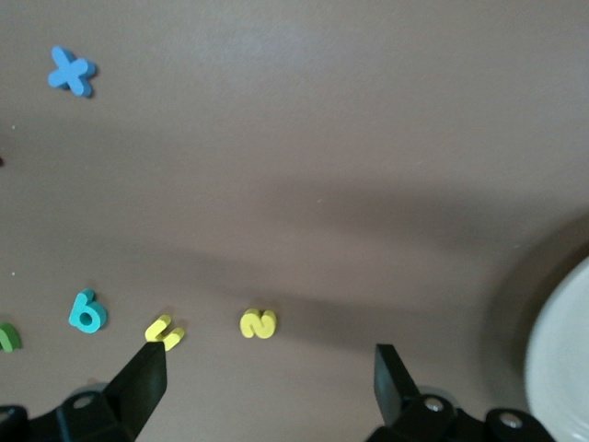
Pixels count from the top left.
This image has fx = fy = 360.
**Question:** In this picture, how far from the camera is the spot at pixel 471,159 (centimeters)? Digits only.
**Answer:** 21.2

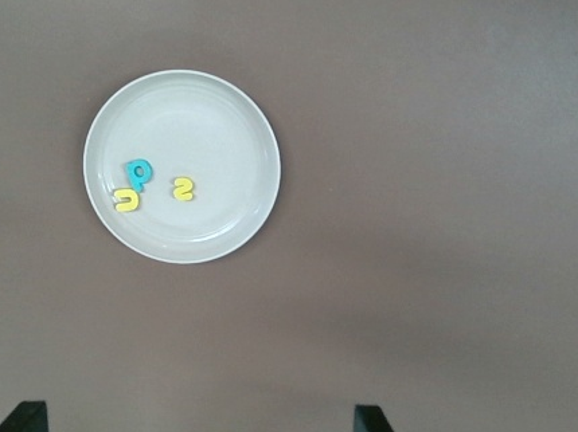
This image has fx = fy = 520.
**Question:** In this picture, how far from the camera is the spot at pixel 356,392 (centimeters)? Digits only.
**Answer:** 63.9

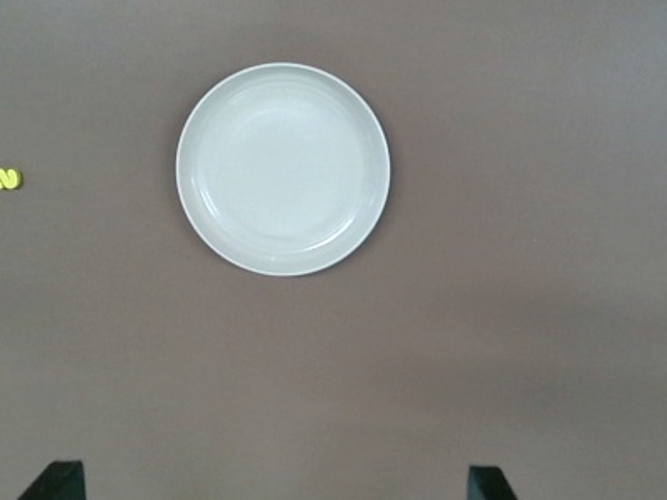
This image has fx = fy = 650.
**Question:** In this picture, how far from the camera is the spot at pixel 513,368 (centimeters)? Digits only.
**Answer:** 68.1

